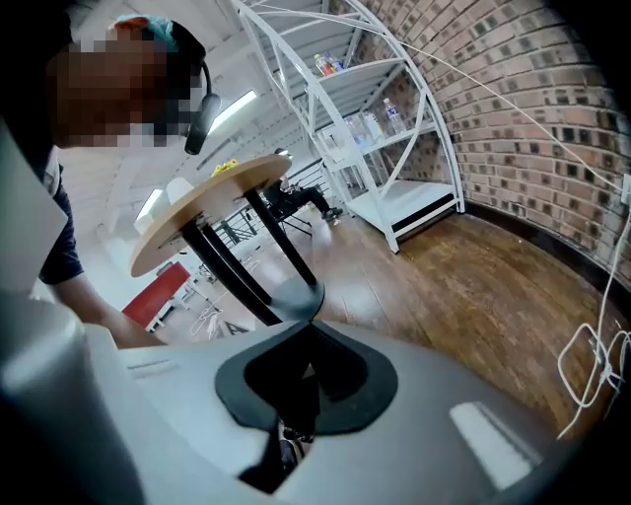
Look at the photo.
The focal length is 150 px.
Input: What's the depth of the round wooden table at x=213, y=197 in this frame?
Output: 352 mm
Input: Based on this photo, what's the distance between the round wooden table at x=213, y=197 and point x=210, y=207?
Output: 87 mm
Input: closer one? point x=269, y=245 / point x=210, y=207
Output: Point x=210, y=207
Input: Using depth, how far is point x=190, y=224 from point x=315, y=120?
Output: 985 mm
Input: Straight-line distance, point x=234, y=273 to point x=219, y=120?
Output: 2580 mm
